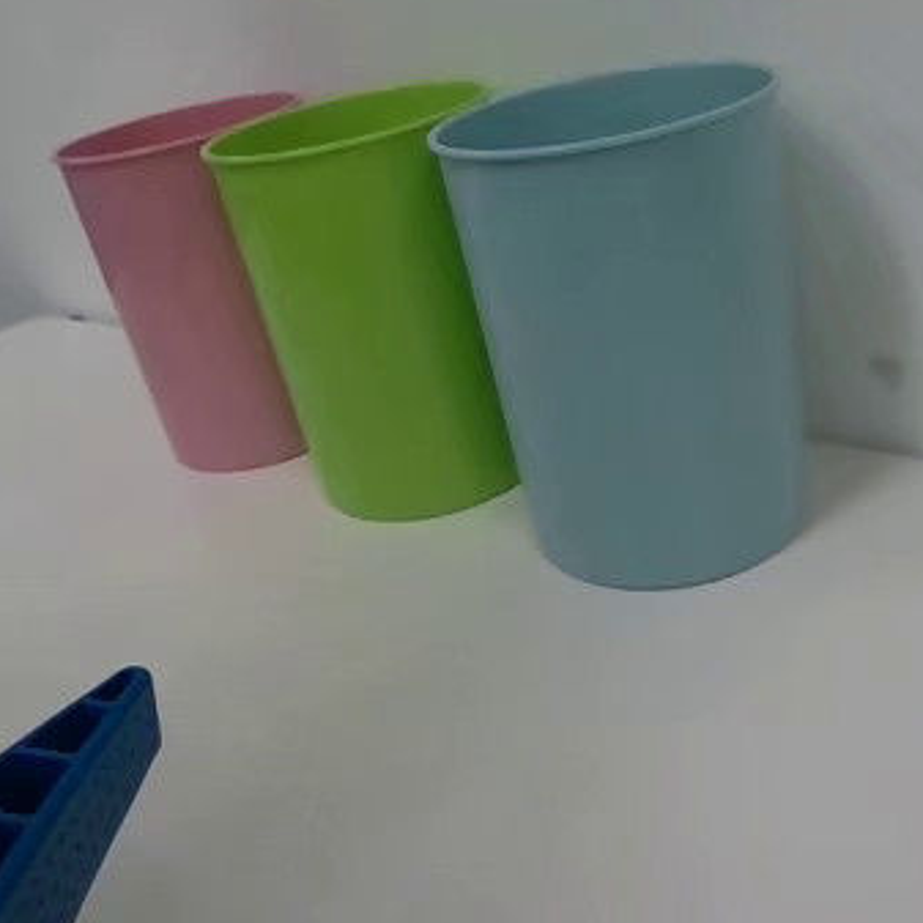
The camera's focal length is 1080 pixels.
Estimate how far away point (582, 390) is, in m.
0.49
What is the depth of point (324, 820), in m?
0.43
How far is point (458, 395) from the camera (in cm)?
60.8
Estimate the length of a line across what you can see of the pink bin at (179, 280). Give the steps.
Real size ~ 25.5 cm
Edges: (176, 110), (184, 463)
Apparent size = sqrt((184 - 176)**2 + (463 - 110)**2) = 353 px
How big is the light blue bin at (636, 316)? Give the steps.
Real size ~ 26.6 cm
Edges: (596, 79), (681, 587)
Apparent size = sqrt((681 - 596)**2 + (587 - 79)**2) = 515 px
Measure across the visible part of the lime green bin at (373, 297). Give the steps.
Real size ~ 26.5 cm
Edges: (344, 98), (377, 521)
Apparent size = sqrt((377 - 344)**2 + (521 - 98)**2) = 424 px
